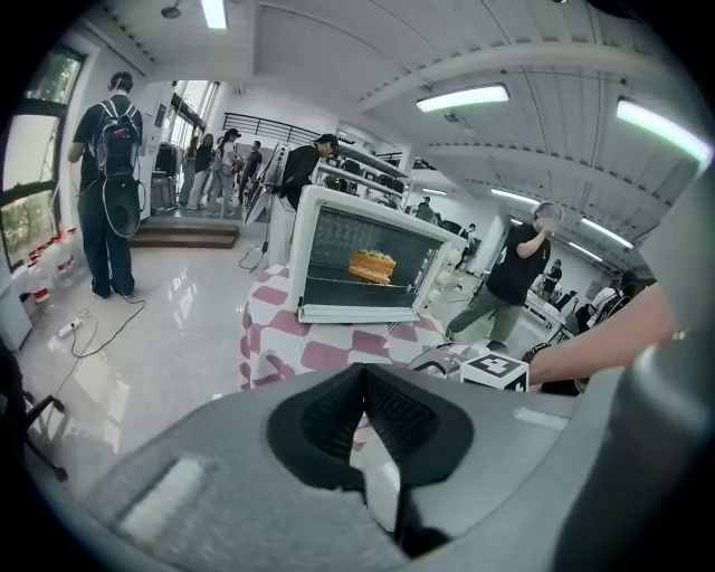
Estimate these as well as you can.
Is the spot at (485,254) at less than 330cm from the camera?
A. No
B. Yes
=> A
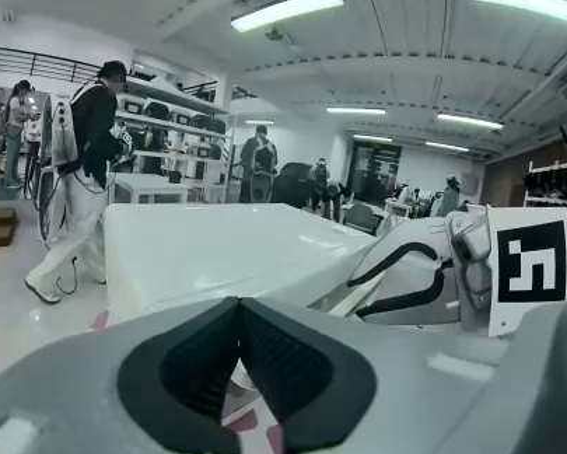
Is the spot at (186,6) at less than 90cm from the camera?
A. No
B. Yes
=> A
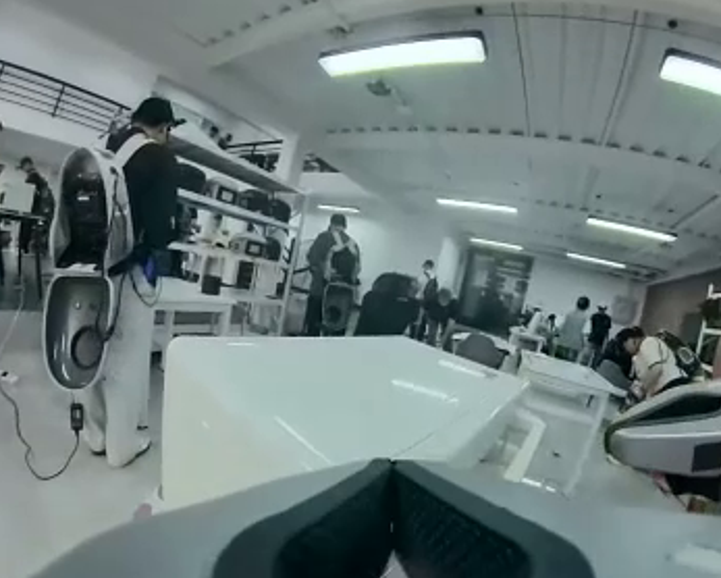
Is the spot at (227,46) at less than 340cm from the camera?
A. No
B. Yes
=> B
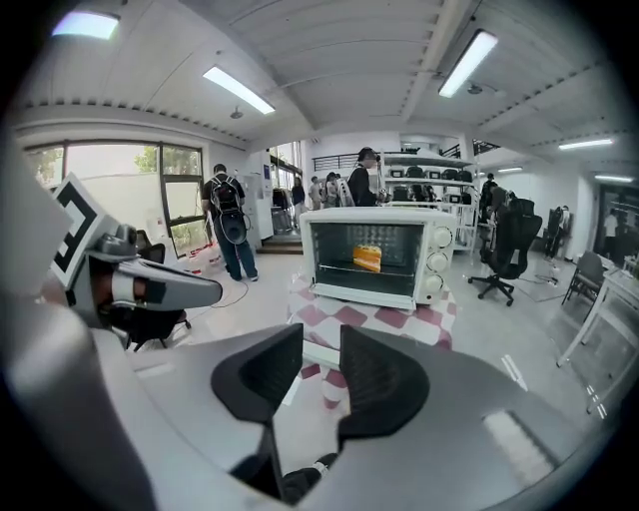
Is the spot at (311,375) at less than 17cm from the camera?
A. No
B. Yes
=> A
